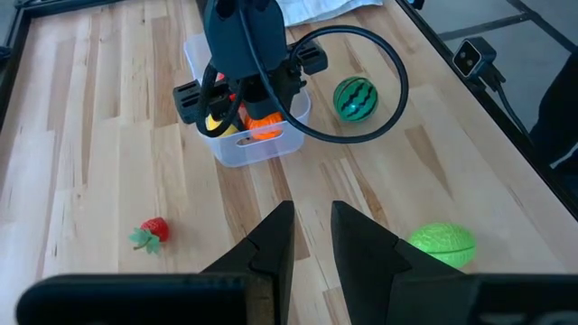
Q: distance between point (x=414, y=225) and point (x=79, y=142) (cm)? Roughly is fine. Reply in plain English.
The real-world distance between point (x=414, y=225) and point (x=79, y=142) is approximately 49 cm.
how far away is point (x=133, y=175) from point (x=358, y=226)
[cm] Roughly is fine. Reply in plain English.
Measured in 3D, the distance from point (x=358, y=226) to point (x=133, y=175) is 40 cm.
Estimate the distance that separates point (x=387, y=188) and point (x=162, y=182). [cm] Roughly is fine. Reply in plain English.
The real-world distance between point (x=387, y=188) and point (x=162, y=182) is approximately 30 cm.
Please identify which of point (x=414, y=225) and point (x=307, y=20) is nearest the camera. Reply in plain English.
Between point (x=414, y=225) and point (x=307, y=20), the one closer to the camera is point (x=414, y=225).
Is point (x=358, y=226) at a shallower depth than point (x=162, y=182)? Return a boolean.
True
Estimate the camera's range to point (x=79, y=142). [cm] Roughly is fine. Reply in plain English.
The distance between the camera and point (x=79, y=142) comes out to 44 cm.
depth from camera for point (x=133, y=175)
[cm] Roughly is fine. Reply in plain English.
Measured from the camera, point (x=133, y=175) is 41 cm away.
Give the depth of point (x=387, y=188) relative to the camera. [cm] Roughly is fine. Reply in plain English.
Looking through the camera, point (x=387, y=188) is about 38 cm away.
